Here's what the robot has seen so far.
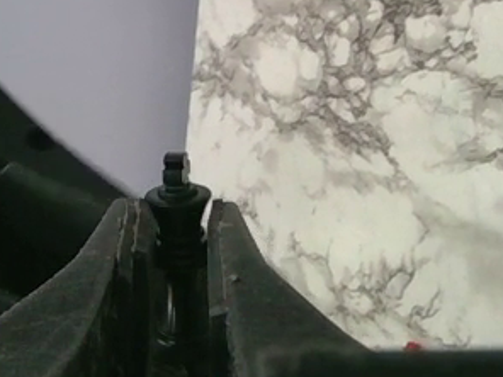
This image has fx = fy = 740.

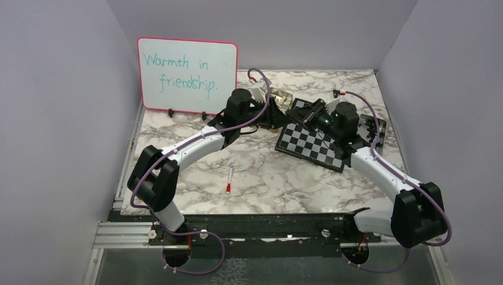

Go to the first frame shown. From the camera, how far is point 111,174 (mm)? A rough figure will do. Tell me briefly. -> Roughly 810 mm from the viewpoint.
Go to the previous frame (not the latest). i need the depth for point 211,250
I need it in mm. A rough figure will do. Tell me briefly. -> It's roughly 116 mm from the lens.
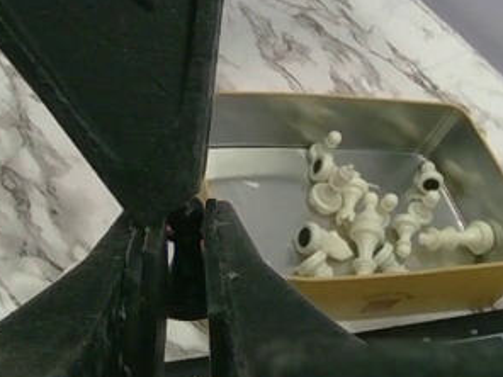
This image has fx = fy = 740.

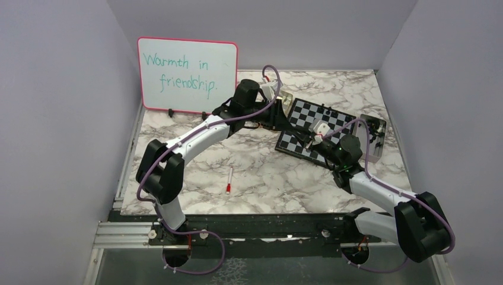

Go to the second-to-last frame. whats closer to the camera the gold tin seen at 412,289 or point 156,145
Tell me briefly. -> Pretty sure it's point 156,145.
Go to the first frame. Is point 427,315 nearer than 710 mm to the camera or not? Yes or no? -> yes
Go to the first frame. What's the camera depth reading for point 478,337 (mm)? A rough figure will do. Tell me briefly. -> 399 mm.
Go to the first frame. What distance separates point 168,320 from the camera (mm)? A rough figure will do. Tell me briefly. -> Close to 134 mm.
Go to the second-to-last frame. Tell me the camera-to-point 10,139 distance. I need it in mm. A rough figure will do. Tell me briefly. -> Point 10,139 sits about 393 mm away.
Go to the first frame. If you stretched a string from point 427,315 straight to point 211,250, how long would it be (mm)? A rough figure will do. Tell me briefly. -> Roughly 341 mm.
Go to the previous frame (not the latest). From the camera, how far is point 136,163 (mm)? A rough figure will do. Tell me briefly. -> It's roughly 121 mm from the lens.
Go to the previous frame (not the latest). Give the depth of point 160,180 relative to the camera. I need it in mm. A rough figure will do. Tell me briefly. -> Depth: 123 mm.
